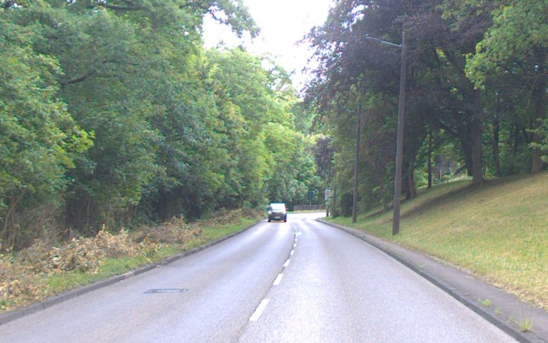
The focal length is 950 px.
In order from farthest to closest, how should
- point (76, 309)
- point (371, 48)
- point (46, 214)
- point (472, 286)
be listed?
point (371, 48) > point (46, 214) > point (472, 286) > point (76, 309)

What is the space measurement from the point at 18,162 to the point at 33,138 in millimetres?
2229

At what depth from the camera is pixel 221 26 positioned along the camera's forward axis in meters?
42.8

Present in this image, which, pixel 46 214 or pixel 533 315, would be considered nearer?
pixel 533 315

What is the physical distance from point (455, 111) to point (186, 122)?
69.4 feet

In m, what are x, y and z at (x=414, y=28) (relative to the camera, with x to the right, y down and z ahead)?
(7.49, -7.24, 50.31)

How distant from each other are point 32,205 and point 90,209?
19.7 feet

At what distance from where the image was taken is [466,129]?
62014 millimetres

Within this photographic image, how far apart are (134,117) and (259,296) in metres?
15.6

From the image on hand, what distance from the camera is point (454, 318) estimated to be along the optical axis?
13.2 meters

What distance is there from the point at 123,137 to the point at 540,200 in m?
17.0

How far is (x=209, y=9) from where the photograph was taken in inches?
1671

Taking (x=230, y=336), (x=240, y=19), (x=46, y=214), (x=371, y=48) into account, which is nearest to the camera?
(x=230, y=336)

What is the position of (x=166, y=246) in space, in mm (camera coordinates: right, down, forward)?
(-3361, 2244, 30325)

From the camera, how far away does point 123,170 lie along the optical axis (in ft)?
105

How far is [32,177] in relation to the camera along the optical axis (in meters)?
24.9

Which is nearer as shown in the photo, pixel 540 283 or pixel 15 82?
pixel 540 283

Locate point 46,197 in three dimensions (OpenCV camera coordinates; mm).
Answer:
(-6387, 713, 27638)

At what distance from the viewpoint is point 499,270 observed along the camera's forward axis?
773 inches

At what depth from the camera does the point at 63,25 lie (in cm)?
2743

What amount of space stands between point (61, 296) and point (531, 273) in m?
8.56

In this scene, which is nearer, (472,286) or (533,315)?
(533,315)

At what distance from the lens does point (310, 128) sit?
200 feet
